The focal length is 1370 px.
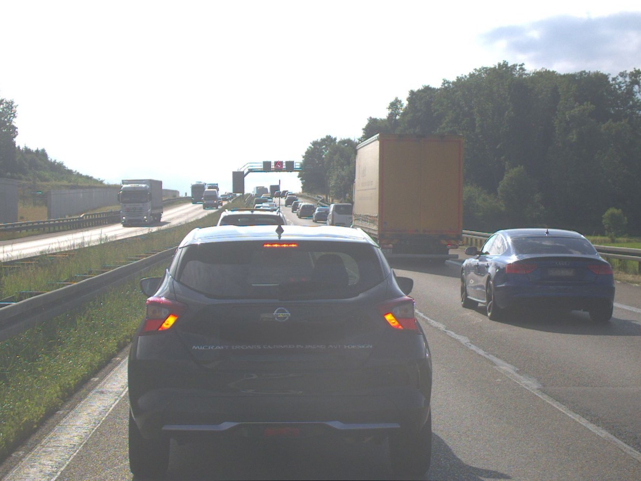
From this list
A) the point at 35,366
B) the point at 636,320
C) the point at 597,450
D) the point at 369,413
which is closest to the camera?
the point at 369,413

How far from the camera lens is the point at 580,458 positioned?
8748mm

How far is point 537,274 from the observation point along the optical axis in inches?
775

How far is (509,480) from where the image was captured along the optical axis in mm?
8005

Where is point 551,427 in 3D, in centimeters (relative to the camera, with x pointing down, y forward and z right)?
(136, 1002, 169)

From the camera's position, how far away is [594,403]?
1144cm

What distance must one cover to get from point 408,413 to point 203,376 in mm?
1131

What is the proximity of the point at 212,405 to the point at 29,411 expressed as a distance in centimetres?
270

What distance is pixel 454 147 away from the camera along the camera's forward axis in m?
41.1

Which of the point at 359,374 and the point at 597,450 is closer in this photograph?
the point at 359,374

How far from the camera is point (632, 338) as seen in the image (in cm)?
1774

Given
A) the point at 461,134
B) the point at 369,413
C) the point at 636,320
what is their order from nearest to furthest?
1. the point at 369,413
2. the point at 636,320
3. the point at 461,134

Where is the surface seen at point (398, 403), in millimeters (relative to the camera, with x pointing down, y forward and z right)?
(890, 7530, 425)

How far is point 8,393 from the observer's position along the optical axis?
9.58m

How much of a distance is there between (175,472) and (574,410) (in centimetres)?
420

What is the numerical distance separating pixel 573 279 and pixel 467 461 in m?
11.3

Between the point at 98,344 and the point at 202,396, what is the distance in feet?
23.2

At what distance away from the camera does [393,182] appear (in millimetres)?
40723

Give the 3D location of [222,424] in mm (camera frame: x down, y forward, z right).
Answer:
(1005, 7545, -539)

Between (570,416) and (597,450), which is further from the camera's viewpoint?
(570,416)

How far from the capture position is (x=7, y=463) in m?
8.54

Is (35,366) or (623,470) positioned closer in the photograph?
(623,470)

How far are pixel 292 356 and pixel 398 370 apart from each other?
59 centimetres
